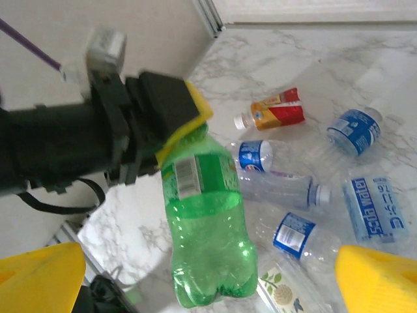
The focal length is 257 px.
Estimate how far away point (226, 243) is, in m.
0.170
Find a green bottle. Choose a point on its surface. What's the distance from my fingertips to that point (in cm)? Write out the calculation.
Where the fingertips would meet: at (210, 258), depth ≈ 9.3 cm
Green bottle: at (207, 228), depth ≈ 17.0 cm
Ahead = object depth − fingertip depth = 17.0 − 9.3 = 7.7 cm
Right of the fingertips ≈ -0.1 cm
Down from the fingertips ≈ 1.0 cm
Straight-line distance = √(ahead² + right² + down²) = √(7.7² + (-0.1)² + 1.0²) = 7.8 cm
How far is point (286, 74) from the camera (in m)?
0.568
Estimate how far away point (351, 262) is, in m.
0.084
